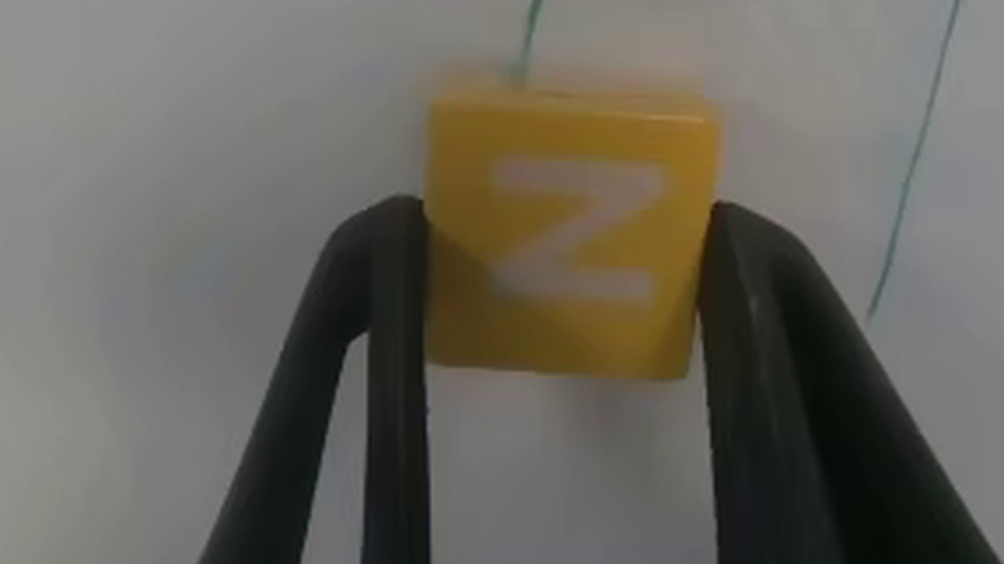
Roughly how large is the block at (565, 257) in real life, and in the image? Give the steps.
Actual size ≈ 3.1 cm
Edges: (558, 369), (577, 97)
Size in pixels = √((577 - 558)² + (369 - 97)²) = 273 px
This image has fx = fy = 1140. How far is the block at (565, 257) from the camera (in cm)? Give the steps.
Depth = focal length · actual size / size in pixels = 1140 · 3.1 / 273 = 12.9 cm
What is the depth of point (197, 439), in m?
0.160
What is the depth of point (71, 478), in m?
0.163
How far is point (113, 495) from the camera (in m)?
0.164
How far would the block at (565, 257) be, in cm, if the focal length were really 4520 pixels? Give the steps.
Depth = focal length · actual size / size in pixels = 4520 · 3.1 / 273 = 51.3 cm
